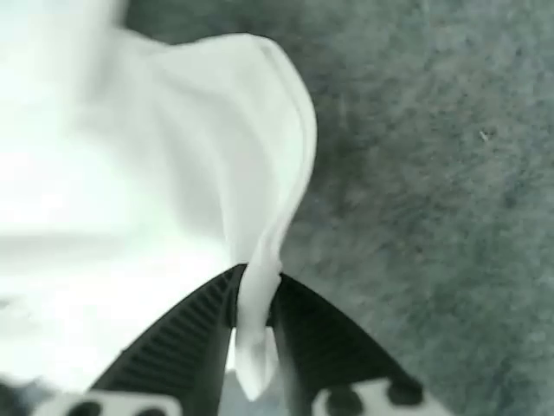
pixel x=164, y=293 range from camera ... 0.149 m.
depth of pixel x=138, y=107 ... 0.126 m.
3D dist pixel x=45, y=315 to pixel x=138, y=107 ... 0.093 m.
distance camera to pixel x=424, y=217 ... 0.145 m.
